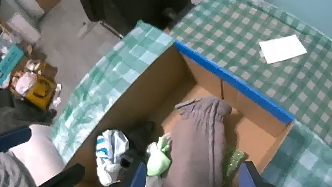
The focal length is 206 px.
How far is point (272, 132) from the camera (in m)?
0.332
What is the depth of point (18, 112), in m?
0.901
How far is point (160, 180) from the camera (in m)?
0.324
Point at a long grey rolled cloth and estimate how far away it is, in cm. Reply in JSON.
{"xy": [200, 161], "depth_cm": 30.1}
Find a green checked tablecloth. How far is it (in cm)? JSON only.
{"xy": [317, 101], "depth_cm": 68.0}
